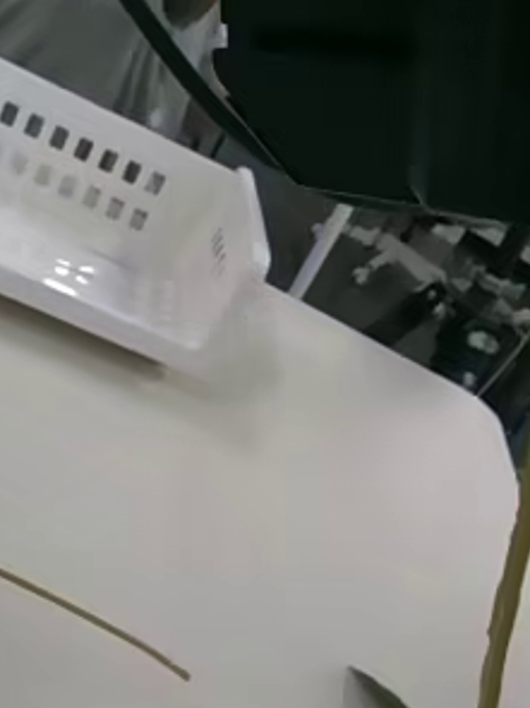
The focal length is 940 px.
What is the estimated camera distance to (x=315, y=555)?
0.627 meters

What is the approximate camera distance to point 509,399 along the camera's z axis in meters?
1.191

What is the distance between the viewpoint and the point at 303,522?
2.155ft

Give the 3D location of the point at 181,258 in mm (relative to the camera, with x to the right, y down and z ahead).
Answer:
(-82, -93, 920)

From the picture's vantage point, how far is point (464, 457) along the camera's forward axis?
911 millimetres

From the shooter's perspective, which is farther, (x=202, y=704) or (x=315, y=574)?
(x=315, y=574)

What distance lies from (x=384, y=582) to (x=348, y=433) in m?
0.198

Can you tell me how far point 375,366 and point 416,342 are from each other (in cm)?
34.6

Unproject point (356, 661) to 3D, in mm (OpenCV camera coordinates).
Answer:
(54, 183, 552)

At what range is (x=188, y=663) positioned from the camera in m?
0.479

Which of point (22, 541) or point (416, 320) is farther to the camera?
point (416, 320)

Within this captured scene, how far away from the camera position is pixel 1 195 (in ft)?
2.876

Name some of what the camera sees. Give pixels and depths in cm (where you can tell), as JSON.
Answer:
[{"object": "thin green stem", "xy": [490, 687]}, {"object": "table", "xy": [224, 591], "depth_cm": 54.5}]

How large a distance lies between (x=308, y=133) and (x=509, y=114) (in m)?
0.044

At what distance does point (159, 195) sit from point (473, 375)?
1.666 ft

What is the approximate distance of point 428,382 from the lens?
3.430 feet

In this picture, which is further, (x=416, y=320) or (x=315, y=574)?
(x=416, y=320)

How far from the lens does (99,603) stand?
1.593 feet
